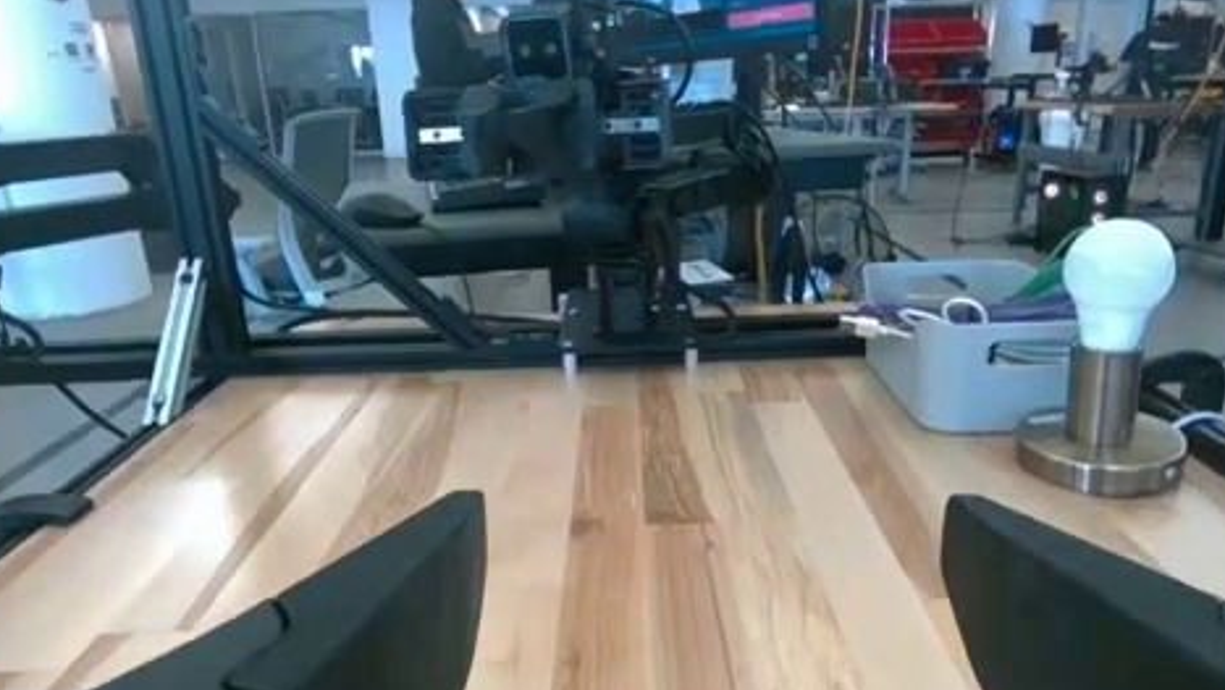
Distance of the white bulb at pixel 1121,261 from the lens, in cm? 49.1 cm.
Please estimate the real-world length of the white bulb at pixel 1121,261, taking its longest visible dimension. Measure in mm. 77 mm.
